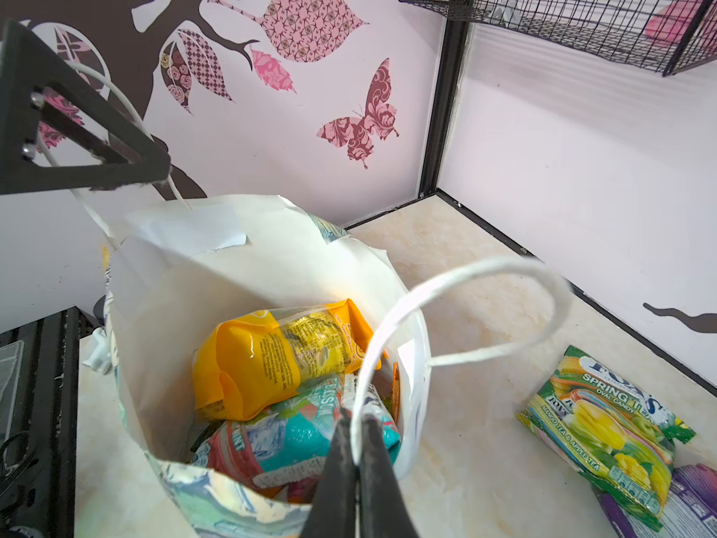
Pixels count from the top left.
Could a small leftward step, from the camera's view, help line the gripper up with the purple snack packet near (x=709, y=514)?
no
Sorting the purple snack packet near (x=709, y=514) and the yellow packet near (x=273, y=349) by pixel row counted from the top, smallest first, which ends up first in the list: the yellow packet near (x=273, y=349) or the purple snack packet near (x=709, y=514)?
the yellow packet
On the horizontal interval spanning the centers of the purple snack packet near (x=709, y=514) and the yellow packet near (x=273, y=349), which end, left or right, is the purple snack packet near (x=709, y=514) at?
right
